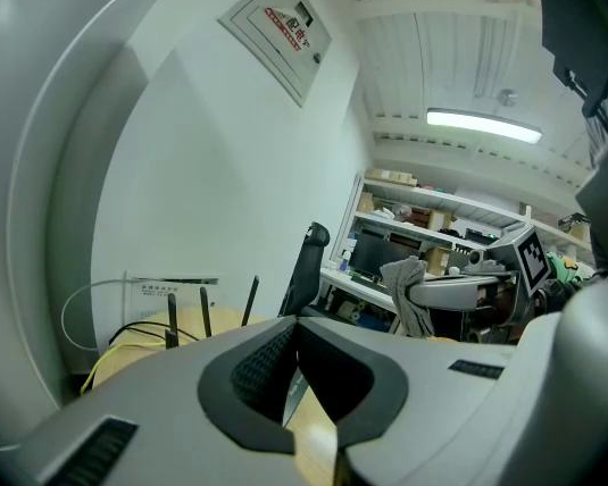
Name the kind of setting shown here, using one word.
Lab
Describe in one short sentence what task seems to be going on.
A robot arm seems to be handling a grey cloth.
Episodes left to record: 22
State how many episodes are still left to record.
22 episodes
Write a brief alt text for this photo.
Wrist-camera view of a robot workspace with shelves
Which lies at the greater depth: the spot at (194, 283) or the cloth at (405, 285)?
the spot at (194, 283)
